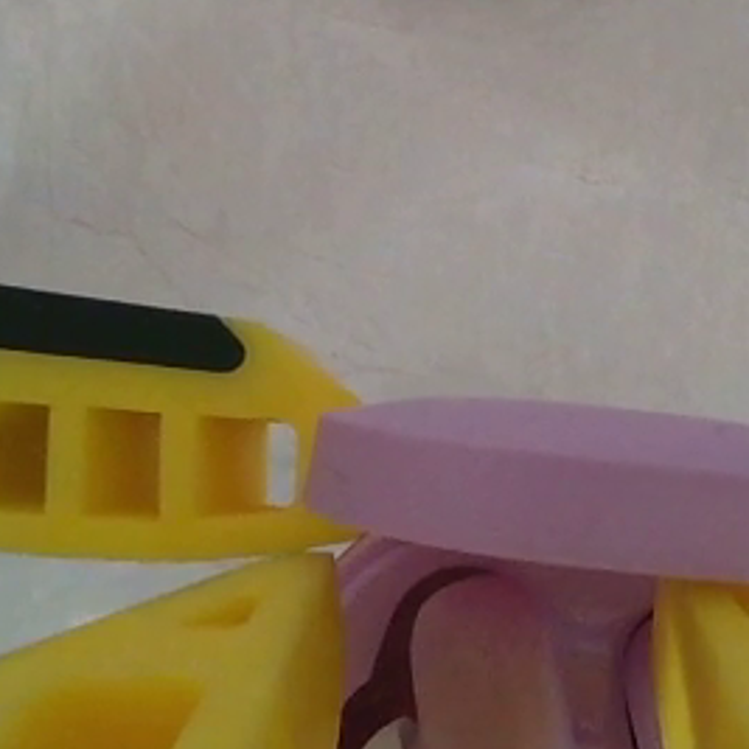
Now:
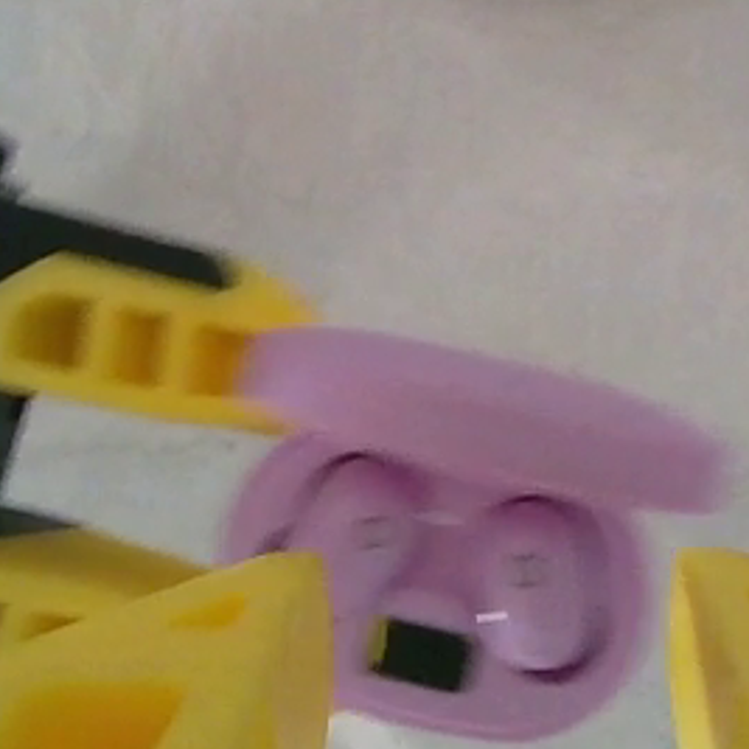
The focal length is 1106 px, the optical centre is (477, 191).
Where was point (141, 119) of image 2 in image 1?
[19, 149]
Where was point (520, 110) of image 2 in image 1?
[452, 115]
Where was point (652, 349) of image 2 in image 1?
[618, 370]
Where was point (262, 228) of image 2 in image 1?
[169, 265]
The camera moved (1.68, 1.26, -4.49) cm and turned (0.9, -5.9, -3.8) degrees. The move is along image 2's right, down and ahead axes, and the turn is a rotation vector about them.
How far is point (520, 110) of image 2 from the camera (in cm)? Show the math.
In image 1: (452, 115)
Lens distortion: small
Without the rotation = (452, 115) rotated by (-0.9, 5.9, 3.8) degrees = (571, 135)
Parallax in x = 571 − 520 = 51 px
Pixels from centre = 571 − 477 = 94 px
Depth = (focal length × move right − pixels from centre × move ahead) ÷ parallax = (1106 × 1.68 − 94 × (-4.49)) ÷ 51 = (1858.08 − (-422.06)) ÷ 51 = 2280.14 ÷ 51 = 44.7 cm
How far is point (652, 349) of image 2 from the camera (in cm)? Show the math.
In image 1: (618, 370)
Lens distortion: small
Without the rotation = (618, 370) rotated by (-0.9, 5.9, 3.8) degrees = (723, 404)
Parallax in x = 723 − 652 = 71 px
Pixels from centre = 723 − 477 = 246 px
Depth = (focal length × move right − pixels from centre × move ahead) ÷ parallax = (1106 × 1.68 − 246 × (-4.49)) ÷ 71 = (1858.08 − (-1104.54)) ÷ 71 = 2962.62 ÷ 71 = 41.7 cm
